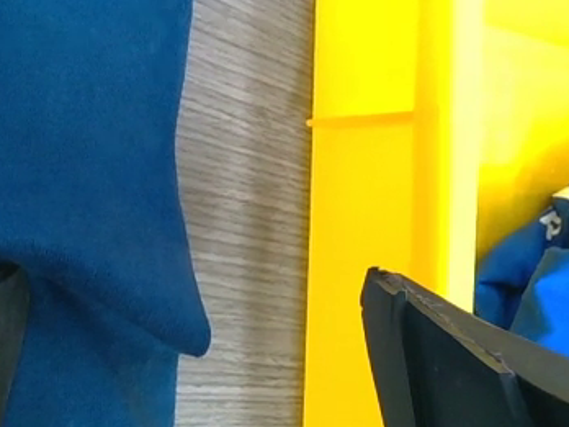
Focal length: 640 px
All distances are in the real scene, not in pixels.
* **spatial distance pixel column 116, row 319 to pixel column 267, row 154:** 7.1 cm
* **estimated depth of pixel column 175, row 238:** 17.3 cm
* **pixel column 421, row 36 distance from viewpoint:** 16.3 cm
* **pixel column 267, row 154 depth estimate:** 20.0 cm
* **estimated depth of pixel column 116, row 319:** 16.2 cm
